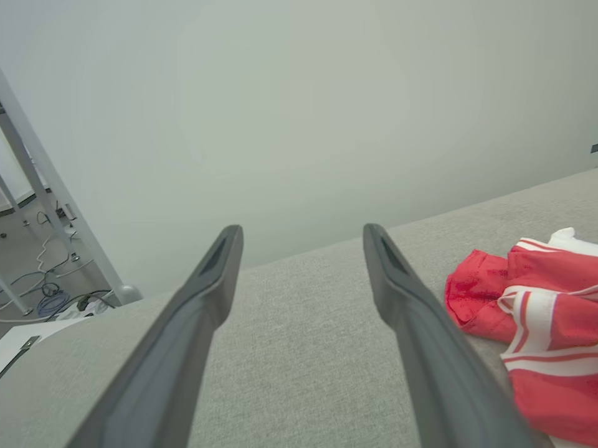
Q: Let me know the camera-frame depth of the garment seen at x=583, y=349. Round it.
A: 19 centimeters
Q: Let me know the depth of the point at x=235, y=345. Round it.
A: 30 centimeters
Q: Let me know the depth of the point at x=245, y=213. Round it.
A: 63 centimeters
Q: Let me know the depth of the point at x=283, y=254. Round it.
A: 70 centimeters
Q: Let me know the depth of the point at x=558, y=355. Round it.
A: 21 centimeters
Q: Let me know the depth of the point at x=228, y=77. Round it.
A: 51 centimeters
